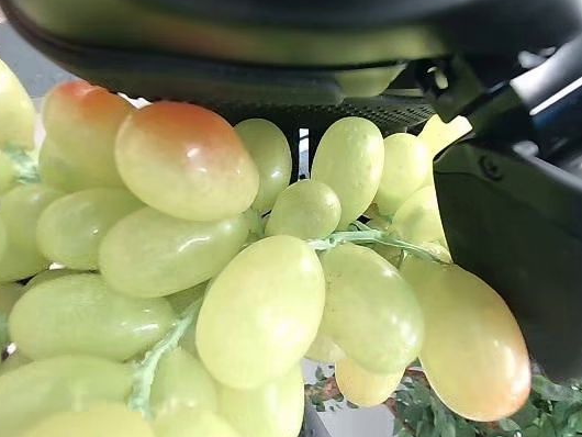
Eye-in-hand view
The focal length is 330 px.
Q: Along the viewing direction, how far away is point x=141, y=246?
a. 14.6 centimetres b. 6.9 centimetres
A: b
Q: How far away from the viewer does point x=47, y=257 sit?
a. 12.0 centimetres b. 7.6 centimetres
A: b
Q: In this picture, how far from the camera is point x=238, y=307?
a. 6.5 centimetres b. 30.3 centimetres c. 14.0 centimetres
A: a
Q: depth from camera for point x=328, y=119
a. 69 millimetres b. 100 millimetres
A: b
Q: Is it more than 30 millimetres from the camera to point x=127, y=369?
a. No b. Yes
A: b
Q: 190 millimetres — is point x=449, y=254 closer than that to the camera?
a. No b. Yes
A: b
